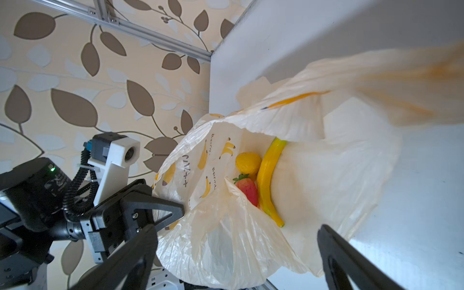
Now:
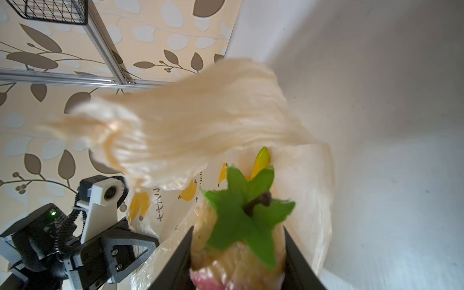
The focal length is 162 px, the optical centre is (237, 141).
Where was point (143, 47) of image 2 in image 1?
out of view
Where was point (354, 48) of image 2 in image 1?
[407, 64]
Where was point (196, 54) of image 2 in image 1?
[204, 11]
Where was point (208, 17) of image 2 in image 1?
out of view
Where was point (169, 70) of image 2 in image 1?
[166, 21]
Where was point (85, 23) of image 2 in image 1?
out of view
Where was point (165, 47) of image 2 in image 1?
out of view
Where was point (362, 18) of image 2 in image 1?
[423, 41]
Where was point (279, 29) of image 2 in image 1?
[325, 20]
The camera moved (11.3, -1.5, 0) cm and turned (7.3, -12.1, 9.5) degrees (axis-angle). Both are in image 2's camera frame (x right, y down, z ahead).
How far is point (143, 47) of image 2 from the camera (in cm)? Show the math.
In image 1: out of view, so can't triangulate
Depth ≈ 59.5 cm
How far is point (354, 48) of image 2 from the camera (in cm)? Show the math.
In image 1: (407, 64)
Lens distortion: small, but non-square pixels can throw off triangulation
Depth ≈ 16.1 cm
